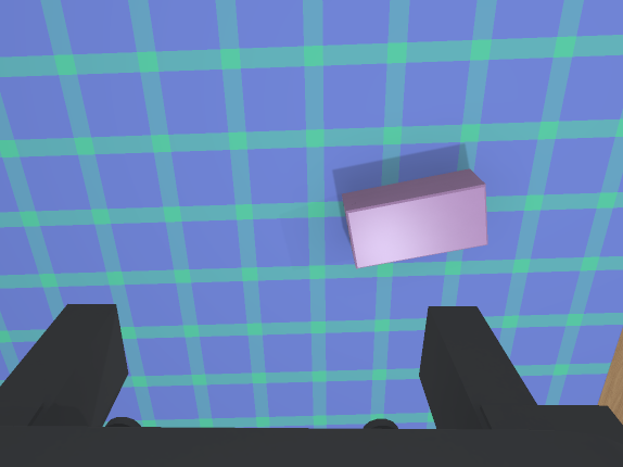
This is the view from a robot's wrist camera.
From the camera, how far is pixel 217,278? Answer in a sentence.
Pixel 217,278 lies at roughly 32 cm from the camera.
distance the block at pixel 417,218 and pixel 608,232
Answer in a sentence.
A string stretched from the block at pixel 417,218 to pixel 608,232 would measure 13 cm.
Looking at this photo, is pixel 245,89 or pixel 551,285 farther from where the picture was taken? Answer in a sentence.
Of pixel 245,89 and pixel 551,285, the camera is farther from pixel 551,285.
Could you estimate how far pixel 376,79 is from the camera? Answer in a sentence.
The depth of pixel 376,79 is 27 cm.
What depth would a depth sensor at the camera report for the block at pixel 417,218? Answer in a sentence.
The camera is separated from the block at pixel 417,218 by 27 cm.
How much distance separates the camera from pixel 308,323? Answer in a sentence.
Seen from the camera, pixel 308,323 lies at a depth of 33 cm.
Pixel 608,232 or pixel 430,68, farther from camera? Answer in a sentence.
Between pixel 608,232 and pixel 430,68, the one lying at greater depth is pixel 608,232.
